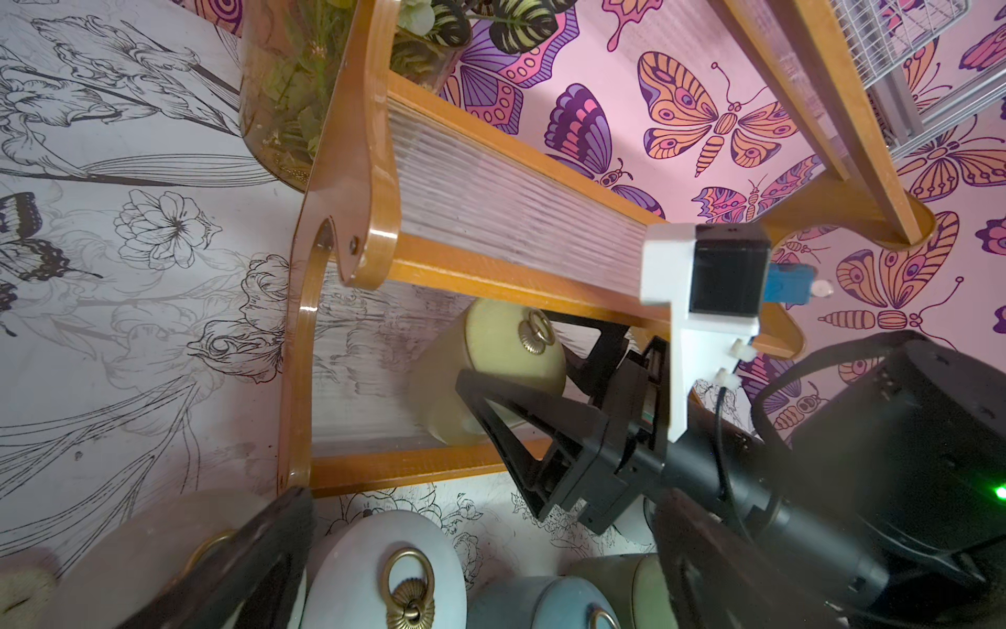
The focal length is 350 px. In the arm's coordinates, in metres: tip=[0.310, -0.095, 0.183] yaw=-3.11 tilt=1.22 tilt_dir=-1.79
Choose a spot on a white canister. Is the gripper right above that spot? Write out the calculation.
White canister: pixel (501, 342)
Spot straight below the gripper: (371, 546)
Error right in the image ≈ 0.044 m
Error up in the image ≈ 0.095 m
Image right, in the arm's axes = (cos(yaw), sin(yaw)) = (cos(-3.11), sin(-3.11)) = (-1.000, -0.032)
Image up, in the arm's axes = (-sin(yaw), cos(yaw)) = (0.032, -1.000)
Move = error right * image right + error up * image up = 0.044 * (-1.000, -0.032) + 0.095 * (0.032, -1.000) = (-0.041, -0.096) m
Target = tip + move = (0.310, -0.095) + (-0.041, -0.096) = (0.269, -0.191) m
Distance to move = sqrt((-0.041)^2 + (-0.096)^2) = 0.104 m
Lined up (within 0.02 m)? 0.104 >= 0.02, so no
